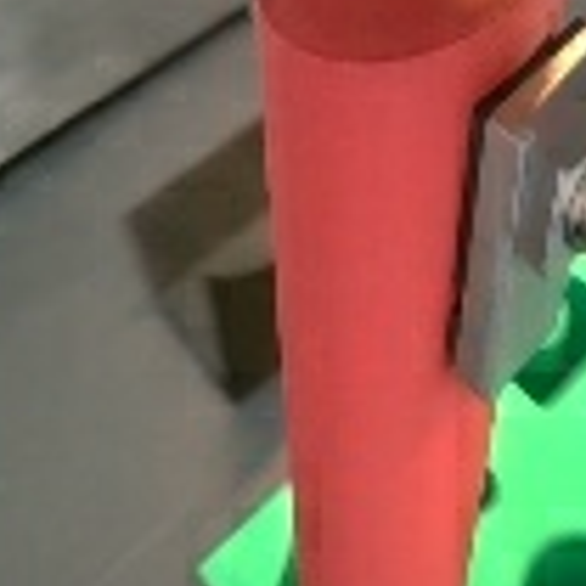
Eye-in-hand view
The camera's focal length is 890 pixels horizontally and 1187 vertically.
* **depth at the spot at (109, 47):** 636 mm
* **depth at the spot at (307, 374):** 166 mm
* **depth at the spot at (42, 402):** 502 mm
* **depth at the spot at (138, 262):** 554 mm
